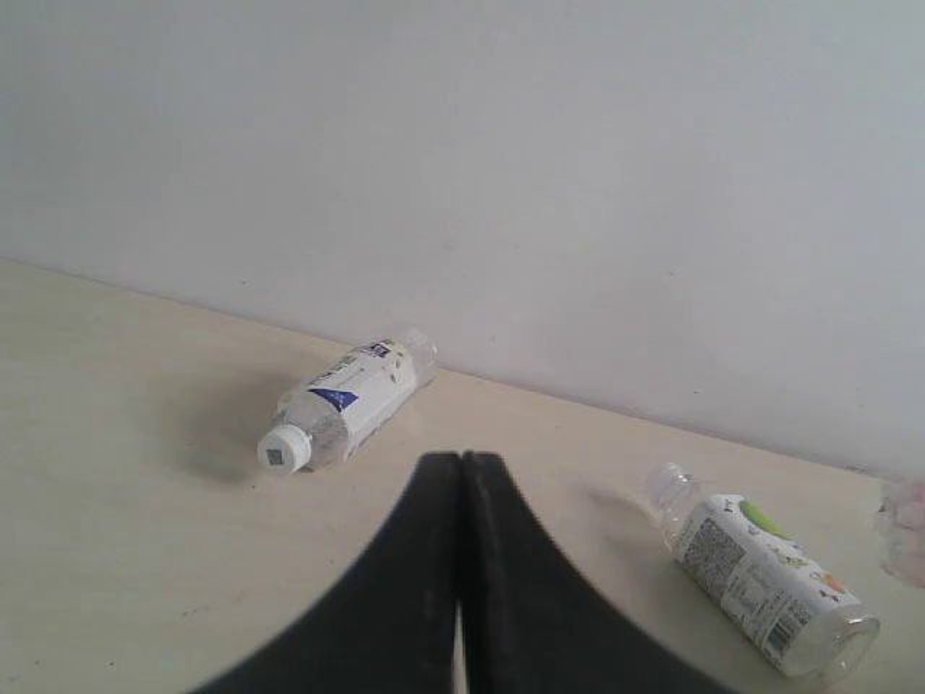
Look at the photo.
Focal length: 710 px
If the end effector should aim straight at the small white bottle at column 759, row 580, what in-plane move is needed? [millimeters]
201 mm right, 266 mm down.
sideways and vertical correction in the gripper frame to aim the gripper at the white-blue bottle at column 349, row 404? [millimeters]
77 mm left, 154 mm down.
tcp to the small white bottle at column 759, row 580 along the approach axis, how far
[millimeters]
290 mm.
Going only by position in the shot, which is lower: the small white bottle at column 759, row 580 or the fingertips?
The small white bottle at column 759, row 580.
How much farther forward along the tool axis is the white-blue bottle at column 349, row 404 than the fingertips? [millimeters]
330 mm.
